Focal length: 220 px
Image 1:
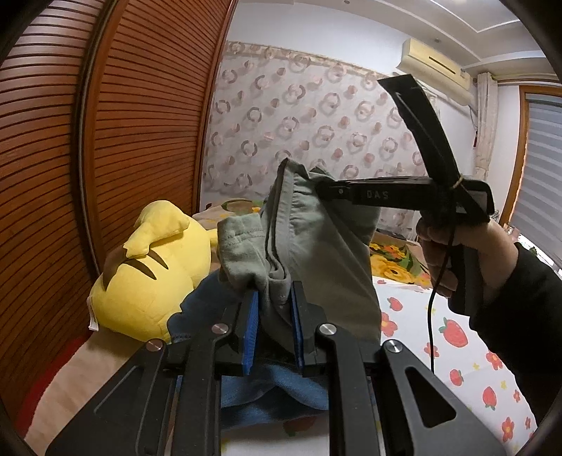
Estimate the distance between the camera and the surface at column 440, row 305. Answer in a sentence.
The surface at column 440, row 305 sits about 33.8cm away.
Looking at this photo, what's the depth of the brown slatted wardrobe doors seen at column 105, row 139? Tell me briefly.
Maybe 37.9cm.
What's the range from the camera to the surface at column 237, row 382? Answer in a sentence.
The camera is 10.4cm from the surface at column 237, row 382.
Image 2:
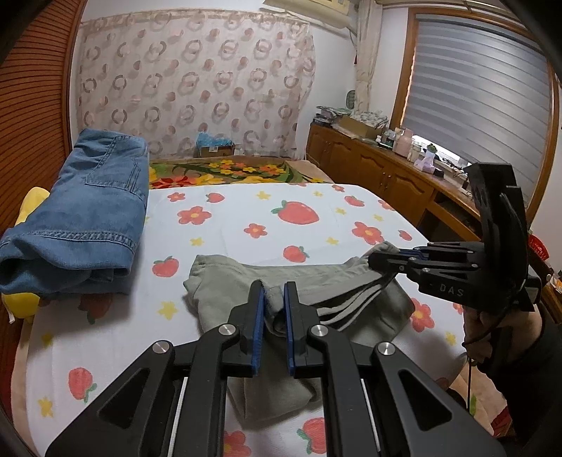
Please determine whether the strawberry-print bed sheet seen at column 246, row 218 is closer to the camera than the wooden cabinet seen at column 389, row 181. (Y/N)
Y
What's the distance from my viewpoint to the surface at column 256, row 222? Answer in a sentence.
The surface at column 256, row 222 sits about 33.7cm away.
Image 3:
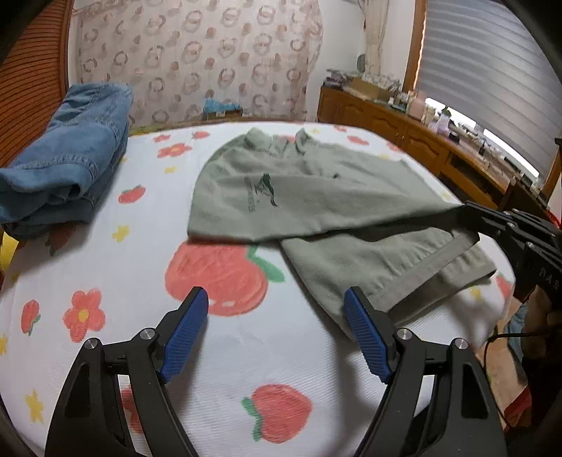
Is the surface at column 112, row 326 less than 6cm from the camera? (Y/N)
N
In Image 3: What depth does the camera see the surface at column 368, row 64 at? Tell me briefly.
Approximately 141.7cm.
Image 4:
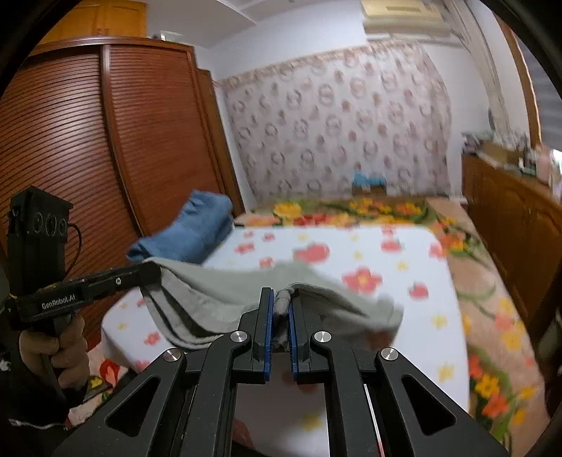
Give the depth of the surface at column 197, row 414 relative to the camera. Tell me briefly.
About 4.3cm from the camera.
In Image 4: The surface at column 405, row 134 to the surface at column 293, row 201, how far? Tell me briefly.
Estimated: 125.5cm.
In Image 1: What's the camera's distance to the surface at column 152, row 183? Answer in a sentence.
It's about 67.7cm away.
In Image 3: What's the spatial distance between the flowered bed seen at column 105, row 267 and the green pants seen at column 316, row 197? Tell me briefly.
Just about 18.6cm.
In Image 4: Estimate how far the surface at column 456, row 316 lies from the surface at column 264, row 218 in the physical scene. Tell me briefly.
127.6cm or so.
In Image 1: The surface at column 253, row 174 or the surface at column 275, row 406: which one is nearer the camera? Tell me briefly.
Looks like the surface at column 275, row 406.
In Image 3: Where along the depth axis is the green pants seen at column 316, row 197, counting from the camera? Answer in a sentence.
The green pants seen at column 316, row 197 sit about 18.2cm away.
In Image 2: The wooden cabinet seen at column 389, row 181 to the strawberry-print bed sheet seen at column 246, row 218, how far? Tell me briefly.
About 139.2cm apart.
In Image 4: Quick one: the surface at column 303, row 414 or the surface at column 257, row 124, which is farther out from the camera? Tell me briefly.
Looks like the surface at column 257, row 124.
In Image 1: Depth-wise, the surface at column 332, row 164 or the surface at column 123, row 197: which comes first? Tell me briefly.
Closer: the surface at column 123, row 197
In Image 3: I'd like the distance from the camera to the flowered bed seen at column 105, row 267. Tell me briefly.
Around 13.2cm.
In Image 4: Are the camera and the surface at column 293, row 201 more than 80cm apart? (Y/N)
Y
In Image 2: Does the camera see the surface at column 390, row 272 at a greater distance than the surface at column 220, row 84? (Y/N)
N
